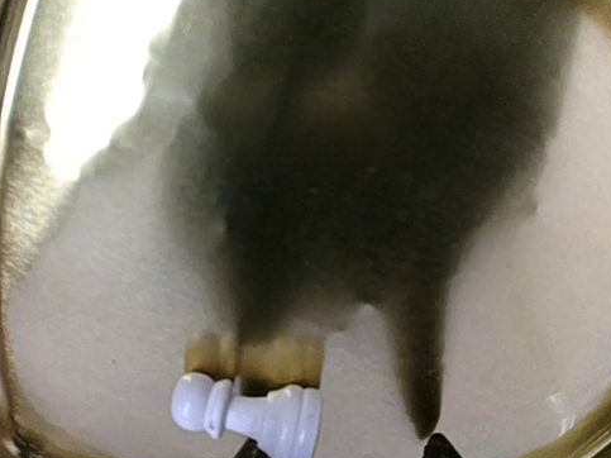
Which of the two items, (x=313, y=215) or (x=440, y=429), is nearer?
(x=313, y=215)

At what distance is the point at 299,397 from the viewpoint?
0.244 feet

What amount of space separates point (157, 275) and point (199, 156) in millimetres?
22

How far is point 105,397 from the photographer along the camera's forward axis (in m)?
0.083

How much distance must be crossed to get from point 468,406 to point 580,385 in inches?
1.14

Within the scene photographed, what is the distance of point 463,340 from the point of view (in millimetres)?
73

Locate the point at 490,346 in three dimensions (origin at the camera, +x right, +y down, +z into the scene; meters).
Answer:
(0.034, 0.022, 0.074)

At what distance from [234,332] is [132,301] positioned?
0.72 inches

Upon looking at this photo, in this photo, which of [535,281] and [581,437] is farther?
[581,437]

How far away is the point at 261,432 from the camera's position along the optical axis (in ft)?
0.247

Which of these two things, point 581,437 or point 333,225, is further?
point 581,437

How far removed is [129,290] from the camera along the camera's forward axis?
0.067 m

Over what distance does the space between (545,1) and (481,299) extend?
0.047 m

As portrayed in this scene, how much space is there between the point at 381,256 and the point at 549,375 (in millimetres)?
53

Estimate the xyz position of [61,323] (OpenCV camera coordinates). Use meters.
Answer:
(-0.047, 0.018, 0.072)

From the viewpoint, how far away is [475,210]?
59 millimetres

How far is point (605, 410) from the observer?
0.090 m

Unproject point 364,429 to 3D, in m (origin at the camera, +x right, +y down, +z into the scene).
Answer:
(0.012, 0.044, 0.087)

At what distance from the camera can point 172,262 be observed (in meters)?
0.064

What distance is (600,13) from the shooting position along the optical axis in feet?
0.139
